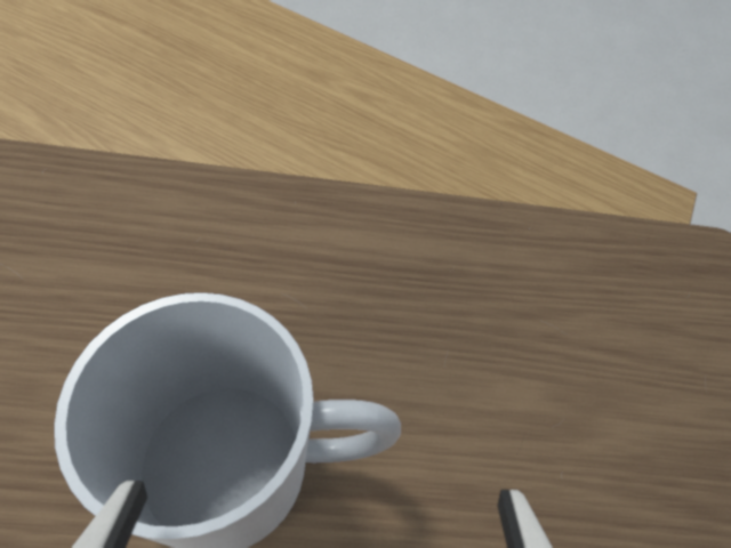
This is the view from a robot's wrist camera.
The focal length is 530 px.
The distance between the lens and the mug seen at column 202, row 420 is 256 mm.
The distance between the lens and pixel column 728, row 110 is 1740 mm.
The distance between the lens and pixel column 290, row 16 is 427 mm.
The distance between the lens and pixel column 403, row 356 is 290 mm.
